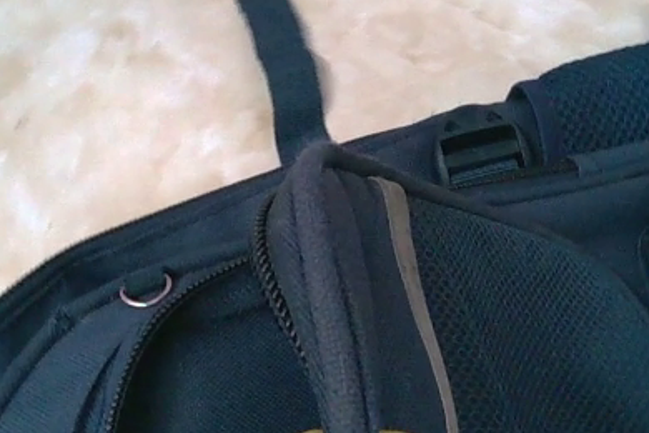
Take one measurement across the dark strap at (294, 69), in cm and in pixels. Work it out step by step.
Real size ≈ 2.4 cm
Edges: (266, 78), (315, 64)
Size in pixels = √((315 - 266)² + (78 - 64)²) = 51 px
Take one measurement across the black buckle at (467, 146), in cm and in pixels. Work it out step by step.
Real size ≈ 3.1 cm
Edges: (436, 153), (522, 135)
Size in pixels = √((522 - 436)² + (153 - 135)²) = 88 px
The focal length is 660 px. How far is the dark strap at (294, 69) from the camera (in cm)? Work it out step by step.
Distance = focal length · real size / size in pixels = 660 · 2.4 / 51 = 31.1 cm
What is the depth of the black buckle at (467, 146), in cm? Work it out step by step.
Distance = focal length · real size / size in pixels = 660 · 3.1 / 88 = 23.2 cm
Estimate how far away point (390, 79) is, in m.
0.303
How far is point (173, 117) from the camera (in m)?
0.297
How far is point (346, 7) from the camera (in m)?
0.327
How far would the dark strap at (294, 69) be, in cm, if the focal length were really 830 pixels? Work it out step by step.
Distance = focal length · real size / size in pixels = 830 · 2.4 / 51 = 39.1 cm
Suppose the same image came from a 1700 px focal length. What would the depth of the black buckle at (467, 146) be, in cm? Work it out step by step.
Distance = focal length · real size / size in pixels = 1700 · 3.1 / 88 = 59.9 cm
